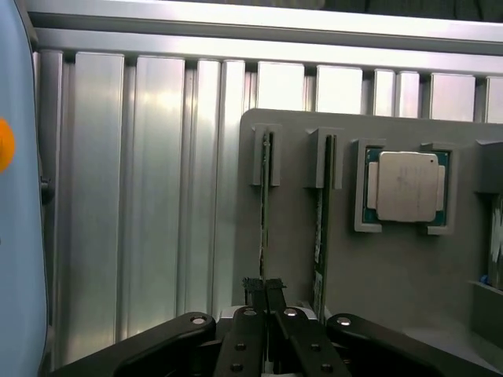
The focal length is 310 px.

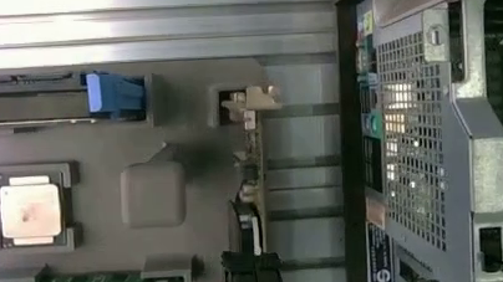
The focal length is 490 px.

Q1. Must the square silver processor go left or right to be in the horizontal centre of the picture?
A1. right

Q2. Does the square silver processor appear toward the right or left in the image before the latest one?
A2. right

